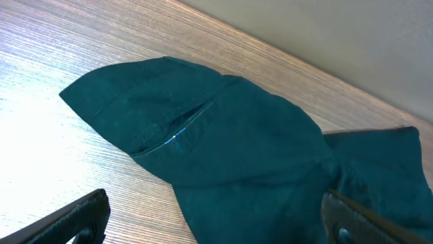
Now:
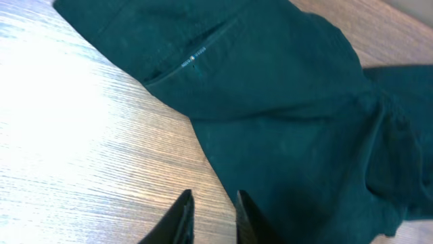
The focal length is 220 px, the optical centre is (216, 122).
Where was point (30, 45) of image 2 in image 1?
[31, 118]
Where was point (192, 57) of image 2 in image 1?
[174, 136]
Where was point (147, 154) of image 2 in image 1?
[129, 219]
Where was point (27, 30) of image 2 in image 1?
[30, 105]
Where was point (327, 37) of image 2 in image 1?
[289, 114]
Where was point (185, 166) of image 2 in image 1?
[165, 230]
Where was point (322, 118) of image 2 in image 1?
[291, 182]
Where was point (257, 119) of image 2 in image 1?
[233, 184]
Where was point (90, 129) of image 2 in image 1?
[76, 195]
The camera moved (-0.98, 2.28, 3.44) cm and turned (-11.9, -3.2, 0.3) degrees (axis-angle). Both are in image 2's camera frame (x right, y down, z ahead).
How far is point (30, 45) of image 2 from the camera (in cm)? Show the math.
Same point in image 1: (31, 118)
Lens distortion: small
Corrected for the turn = (31, 118) rotated by (11.9, 3.2, -0.3) degrees = (47, 74)
Shift in y = 74 − 45 = 29 px
Pixels from centre = 74 − 122 = -48 px
Depth = (focal length × move down − pixels from centre × move ahead) / shift = (220 × 2.28 − (-48) × 3.44) / 29 = (501.6 − (-165.12)) / 29 = 666.72 / 29 = 23.0 cm
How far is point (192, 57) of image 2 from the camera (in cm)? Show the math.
Same point in image 1: (174, 136)
Lens distortion: small
Corrected for the turn = (174, 136) rotated by (11.9, 3.2, -0.3) degrees = (186, 90)
Shift in y = 90 − 57 = 33 px
Pixels from centre = 90 − 122 = -32 px
Depth = (focal length × move down − pixels from centre × move ahead) / shift = (220 × 2.28 − (-32) × 3.44) / 33 = (501.6 − (-110.08)) / 33 = 611.68 / 33 = 18.5 cm
